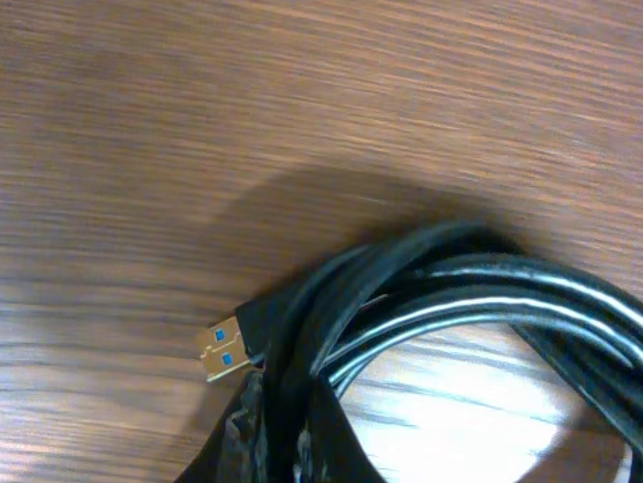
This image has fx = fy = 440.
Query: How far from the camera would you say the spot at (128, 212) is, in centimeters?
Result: 10.6 cm
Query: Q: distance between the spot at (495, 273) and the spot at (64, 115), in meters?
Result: 0.111 m
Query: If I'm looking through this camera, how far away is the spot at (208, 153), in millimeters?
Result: 108 mm
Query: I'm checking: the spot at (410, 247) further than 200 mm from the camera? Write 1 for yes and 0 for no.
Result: 0
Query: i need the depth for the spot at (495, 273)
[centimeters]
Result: 10.6 cm
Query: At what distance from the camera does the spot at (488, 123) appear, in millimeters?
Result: 118 mm
